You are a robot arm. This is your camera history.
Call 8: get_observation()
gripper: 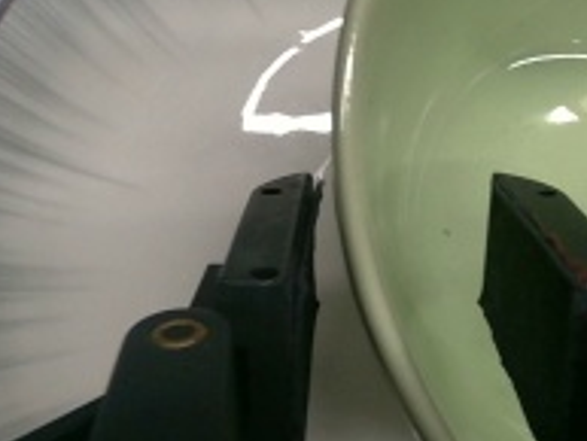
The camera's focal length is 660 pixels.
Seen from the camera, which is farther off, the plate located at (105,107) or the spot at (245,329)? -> the plate located at (105,107)
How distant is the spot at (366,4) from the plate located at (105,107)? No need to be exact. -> 7 cm
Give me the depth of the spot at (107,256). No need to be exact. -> 13 cm
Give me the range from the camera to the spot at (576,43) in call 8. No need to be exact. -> 13 cm
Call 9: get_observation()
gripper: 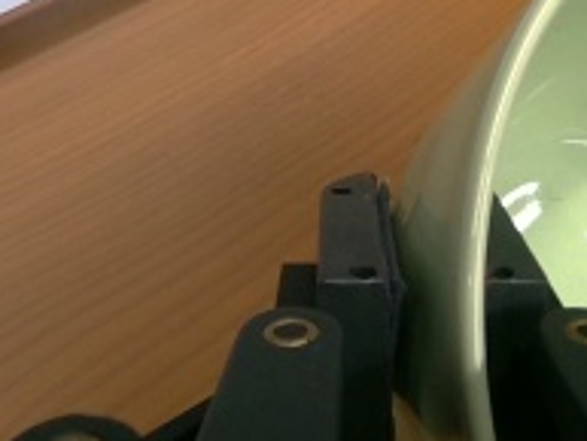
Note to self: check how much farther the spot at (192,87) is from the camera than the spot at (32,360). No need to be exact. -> 2 cm
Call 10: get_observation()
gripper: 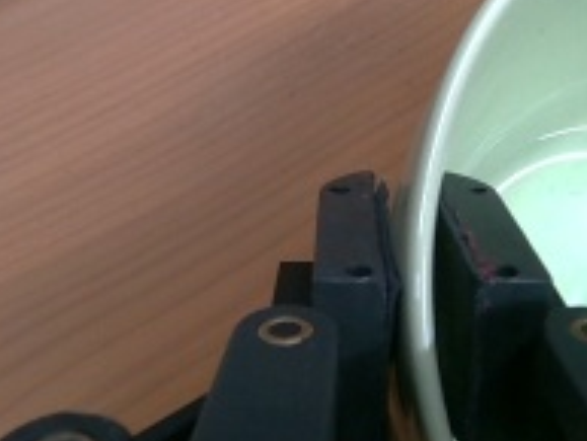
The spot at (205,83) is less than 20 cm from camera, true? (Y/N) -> Y
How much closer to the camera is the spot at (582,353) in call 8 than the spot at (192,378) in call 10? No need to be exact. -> 6 cm
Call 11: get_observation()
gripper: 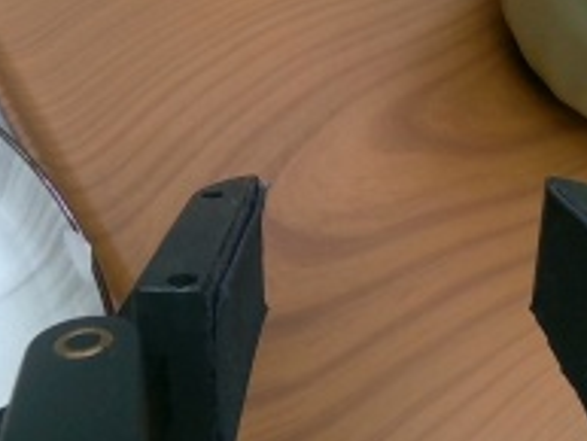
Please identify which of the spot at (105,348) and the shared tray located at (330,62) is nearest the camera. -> the spot at (105,348)
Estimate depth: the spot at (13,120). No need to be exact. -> 17 cm
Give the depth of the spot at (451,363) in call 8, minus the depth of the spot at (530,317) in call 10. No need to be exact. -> 5 cm
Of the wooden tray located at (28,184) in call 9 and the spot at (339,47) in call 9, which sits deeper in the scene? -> the spot at (339,47) in call 9
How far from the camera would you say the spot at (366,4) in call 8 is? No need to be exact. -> 7 cm
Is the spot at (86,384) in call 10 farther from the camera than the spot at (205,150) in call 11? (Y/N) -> N
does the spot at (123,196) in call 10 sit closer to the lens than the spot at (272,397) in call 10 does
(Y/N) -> N
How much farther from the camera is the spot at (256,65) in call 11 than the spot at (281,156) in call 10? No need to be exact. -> 7 cm
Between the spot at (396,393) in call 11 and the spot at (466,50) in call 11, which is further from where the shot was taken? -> the spot at (466,50) in call 11
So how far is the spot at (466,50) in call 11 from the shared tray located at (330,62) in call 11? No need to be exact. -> 5 cm
